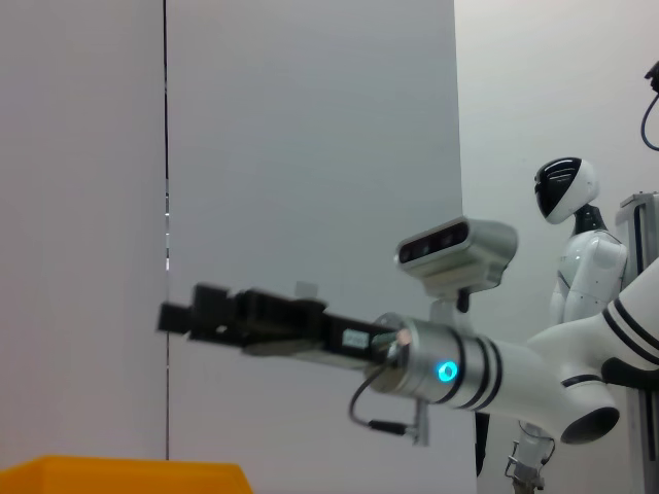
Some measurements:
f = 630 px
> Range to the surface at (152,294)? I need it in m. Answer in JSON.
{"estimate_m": 0.816}
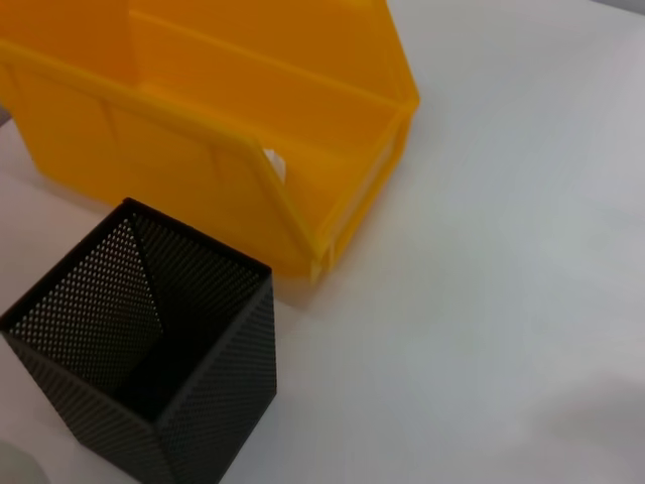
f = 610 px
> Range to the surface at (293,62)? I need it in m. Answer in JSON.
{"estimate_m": 0.379}
